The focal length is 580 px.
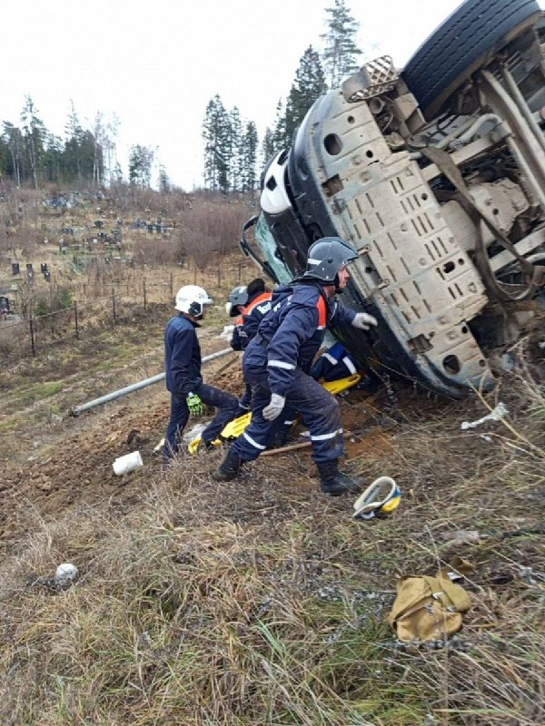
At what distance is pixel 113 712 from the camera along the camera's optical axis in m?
2.33

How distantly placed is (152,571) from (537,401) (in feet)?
7.45

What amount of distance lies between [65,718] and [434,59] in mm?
4118

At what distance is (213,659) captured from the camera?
91.7 inches

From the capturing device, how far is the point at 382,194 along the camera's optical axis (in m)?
3.64

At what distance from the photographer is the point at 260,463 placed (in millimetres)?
3982

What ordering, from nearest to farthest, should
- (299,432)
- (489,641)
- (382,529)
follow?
(489,641), (382,529), (299,432)

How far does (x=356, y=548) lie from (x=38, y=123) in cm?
5430

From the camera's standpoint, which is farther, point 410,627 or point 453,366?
point 453,366

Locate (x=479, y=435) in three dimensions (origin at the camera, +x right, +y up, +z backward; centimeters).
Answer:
(124, -43, -348)

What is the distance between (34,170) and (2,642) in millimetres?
46291

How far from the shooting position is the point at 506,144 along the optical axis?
381cm

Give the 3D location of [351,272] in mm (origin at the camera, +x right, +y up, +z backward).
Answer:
(501, 576, -3684)

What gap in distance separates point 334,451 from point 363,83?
2.31 m

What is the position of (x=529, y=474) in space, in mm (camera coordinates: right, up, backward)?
(1233, -535, -2775)

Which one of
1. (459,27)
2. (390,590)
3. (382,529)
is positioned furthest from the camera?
(459,27)

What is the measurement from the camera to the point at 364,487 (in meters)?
3.38

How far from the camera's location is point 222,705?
2.17m

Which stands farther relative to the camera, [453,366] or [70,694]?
[453,366]

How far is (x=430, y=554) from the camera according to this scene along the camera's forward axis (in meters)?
2.50

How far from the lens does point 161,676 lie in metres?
2.39

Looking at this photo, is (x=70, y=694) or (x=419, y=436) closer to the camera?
(x=70, y=694)

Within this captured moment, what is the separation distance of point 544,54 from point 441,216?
141 centimetres
